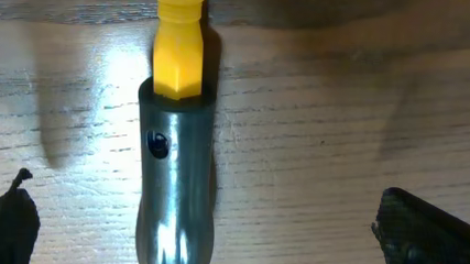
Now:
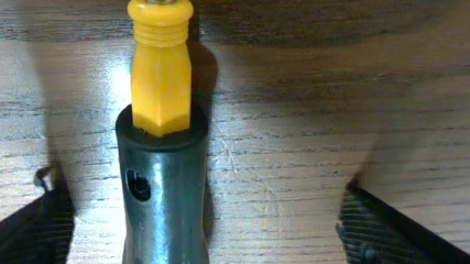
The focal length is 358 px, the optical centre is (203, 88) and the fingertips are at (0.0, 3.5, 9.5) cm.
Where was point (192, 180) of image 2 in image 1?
[203, 140]
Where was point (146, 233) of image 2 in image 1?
[162, 189]
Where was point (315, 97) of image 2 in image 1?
[305, 73]
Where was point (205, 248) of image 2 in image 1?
[210, 214]
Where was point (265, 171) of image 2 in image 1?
[262, 141]
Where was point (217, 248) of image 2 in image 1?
[219, 217]
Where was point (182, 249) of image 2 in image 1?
[192, 206]
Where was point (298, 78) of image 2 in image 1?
[291, 56]
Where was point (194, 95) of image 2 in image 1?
[204, 67]
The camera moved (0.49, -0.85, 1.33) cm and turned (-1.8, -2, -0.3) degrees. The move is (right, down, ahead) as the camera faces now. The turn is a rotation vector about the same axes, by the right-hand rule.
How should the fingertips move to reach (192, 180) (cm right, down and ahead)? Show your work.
Match in image 1: (203, 140)
Lens distortion: small
With the camera's turn undone = (203, 140) rotated by (1.8, 2, 0.3) degrees = (215, 129)
Disparity in y = 129 − 180 = -51 px
Pixels from centre = 129 − 88 = 41 px
Depth = (focal length × move down − pixels from centre × move ahead) ÷ disparity = (358 × (-0.85) − 41 × 1.33) ÷ (-51) = (-304.3 − 54.53) ÷ (-51) = -358.83 ÷ (-51) = 7.0 cm
Right of the camera = (x − centre x) × depth ÷ focal length = (192 − 203) × 7.0 ÷ 358 = -0.2 cm
Down from the camera = (y − centre y) × depth ÷ focal length = (180 − 88) × 7.0 ÷ 358 = 1.8 cm
From the fingertips = (right, down, depth) − fingertips = (-0.2, 1.8, 7.0) − (0.0, 3.5, 9.5) = (-0.2, -1.7, -2.5) cm
Between the fingers? no
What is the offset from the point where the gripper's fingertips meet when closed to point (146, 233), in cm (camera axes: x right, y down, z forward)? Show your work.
Match in image 1: (162, 189)
Lens distortion: small
With the camera's turn undone = (162, 189) rotated by (1.8, 2, 0.3) degrees = (174, 176)
Disparity in y = 176 − 233 = -57 px
Pixels from centre = 176 − 88 = 88 px
Depth = (focal length × move down − pixels from centre × move ahead) ÷ disparity = (358 × (-0.85) − 88 × 1.33) ÷ (-57) = (-304.3 − 117.04) ÷ (-57) = -421.34 ÷ (-57) = 7.4 cm
Right of the camera = (x − centre x) × depth ÷ focal length = (146 − 203) × 7.4 ÷ 358 = -1.2 cm
Down from the camera = (y − centre y) × depth ÷ focal length = (233 − 88) × 7.4 ÷ 358 = 3.0 cm
From the fingertips = (right, down, depth) − fingertips = (-1.2, 3.0, 7.4) − (0.0, 3.5, 9.5) = (-1.2, -0.5, -2.1) cm
Between the fingers? maybe
